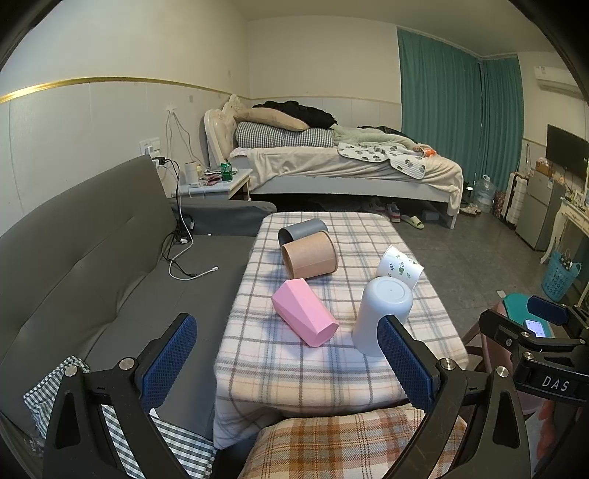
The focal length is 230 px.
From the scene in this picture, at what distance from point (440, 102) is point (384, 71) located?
98.5 cm

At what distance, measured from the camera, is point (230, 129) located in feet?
5.642

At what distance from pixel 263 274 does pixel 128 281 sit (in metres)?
0.606

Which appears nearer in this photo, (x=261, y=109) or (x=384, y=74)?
(x=261, y=109)

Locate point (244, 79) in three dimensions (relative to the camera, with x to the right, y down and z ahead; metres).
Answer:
(-0.535, -2.260, 2.282)

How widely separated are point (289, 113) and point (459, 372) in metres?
2.037

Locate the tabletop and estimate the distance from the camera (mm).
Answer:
(331, 372), 275 mm

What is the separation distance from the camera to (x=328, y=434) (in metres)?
0.188

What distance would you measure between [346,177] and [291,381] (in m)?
1.593

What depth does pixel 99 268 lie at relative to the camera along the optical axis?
574 millimetres

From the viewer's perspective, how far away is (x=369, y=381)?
0.256m

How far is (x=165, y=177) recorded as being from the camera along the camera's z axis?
1131 millimetres

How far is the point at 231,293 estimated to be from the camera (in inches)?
28.48

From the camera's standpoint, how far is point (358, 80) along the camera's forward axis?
2325mm

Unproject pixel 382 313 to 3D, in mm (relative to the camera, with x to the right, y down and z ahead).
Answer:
(116, 73, 250)

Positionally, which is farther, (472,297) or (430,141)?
(430,141)

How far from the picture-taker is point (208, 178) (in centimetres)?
132.8

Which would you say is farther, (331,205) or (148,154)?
(331,205)
